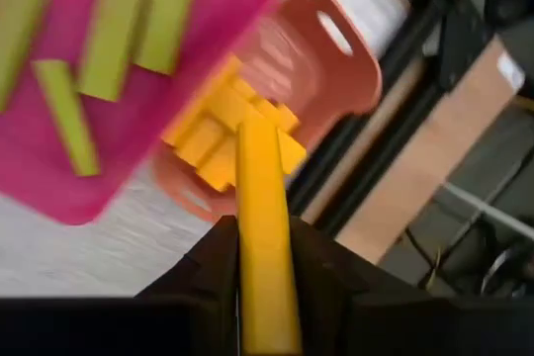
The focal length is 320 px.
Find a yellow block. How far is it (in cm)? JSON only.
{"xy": [263, 237], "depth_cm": 8.1}
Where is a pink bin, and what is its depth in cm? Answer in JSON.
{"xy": [30, 178], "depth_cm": 20.6}
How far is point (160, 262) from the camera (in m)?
0.305
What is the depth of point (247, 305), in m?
0.074
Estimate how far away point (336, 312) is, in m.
0.066
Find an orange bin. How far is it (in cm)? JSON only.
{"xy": [326, 69], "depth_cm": 25.3}
